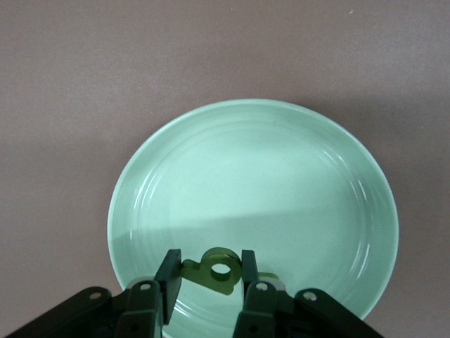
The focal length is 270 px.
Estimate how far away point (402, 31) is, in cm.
17.9
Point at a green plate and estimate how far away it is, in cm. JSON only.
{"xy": [263, 176], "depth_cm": 20.0}
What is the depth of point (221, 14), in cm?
18.1
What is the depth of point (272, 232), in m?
0.210
